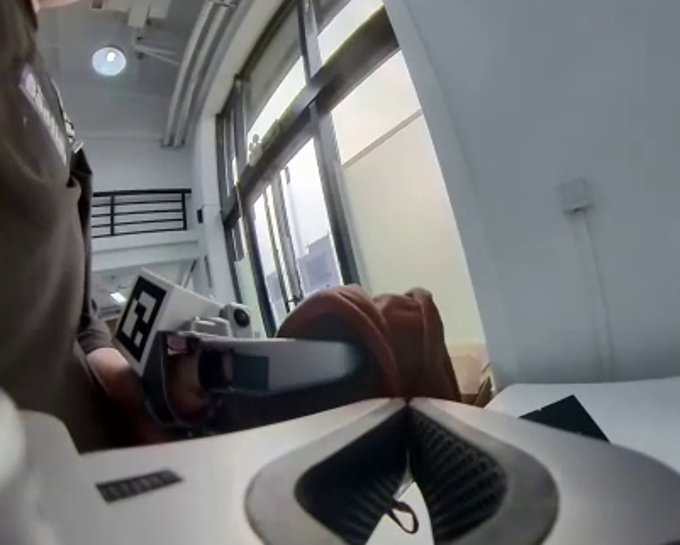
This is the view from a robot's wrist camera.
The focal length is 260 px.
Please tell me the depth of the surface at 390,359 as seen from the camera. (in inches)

5.2 in

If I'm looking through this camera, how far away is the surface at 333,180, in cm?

174.0 cm

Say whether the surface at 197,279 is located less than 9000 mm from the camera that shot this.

yes

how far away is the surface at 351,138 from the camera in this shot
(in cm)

163.7 cm

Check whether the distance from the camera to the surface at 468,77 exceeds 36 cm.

yes

